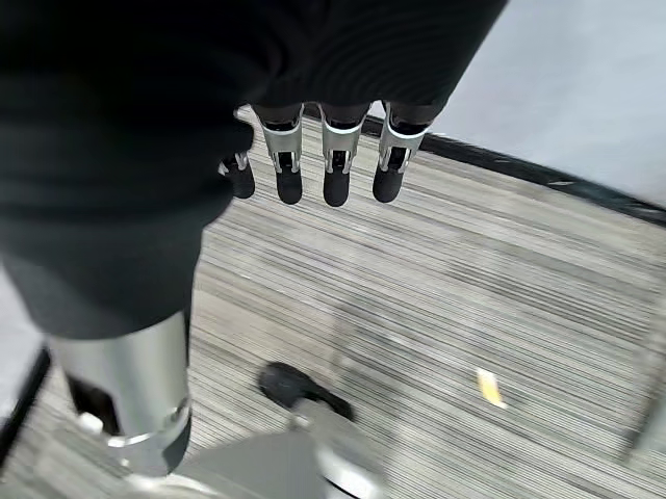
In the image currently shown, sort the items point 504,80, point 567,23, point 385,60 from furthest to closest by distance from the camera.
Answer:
point 504,80 > point 567,23 > point 385,60

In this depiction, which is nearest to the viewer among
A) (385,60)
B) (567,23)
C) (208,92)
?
(208,92)

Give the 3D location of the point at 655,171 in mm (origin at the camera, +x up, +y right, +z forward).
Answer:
(157, 563, 537)

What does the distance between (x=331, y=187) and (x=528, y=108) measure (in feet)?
1.719

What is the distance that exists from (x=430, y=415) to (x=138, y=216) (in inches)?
25.80

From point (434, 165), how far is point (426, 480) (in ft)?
2.044

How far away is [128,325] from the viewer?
59mm

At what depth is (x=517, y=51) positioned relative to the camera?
473 mm

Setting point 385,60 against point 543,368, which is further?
point 543,368

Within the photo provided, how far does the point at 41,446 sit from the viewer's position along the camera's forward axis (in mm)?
622

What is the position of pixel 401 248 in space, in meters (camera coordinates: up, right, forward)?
(0.034, 0.178, 0.688)

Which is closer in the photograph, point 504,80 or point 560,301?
point 504,80

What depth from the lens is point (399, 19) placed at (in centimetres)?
6.2

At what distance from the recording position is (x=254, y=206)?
0.734 meters

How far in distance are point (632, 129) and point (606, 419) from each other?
0.485 m

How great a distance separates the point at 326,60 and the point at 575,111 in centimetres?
63.1

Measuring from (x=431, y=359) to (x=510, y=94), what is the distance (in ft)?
1.562

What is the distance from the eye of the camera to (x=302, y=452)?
180 mm

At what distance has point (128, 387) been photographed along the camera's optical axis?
0.064 meters

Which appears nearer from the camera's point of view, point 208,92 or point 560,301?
point 208,92

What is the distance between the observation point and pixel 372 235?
700 millimetres

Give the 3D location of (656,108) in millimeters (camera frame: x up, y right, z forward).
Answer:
(222, 481, 453)

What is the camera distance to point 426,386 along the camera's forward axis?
61.0 centimetres
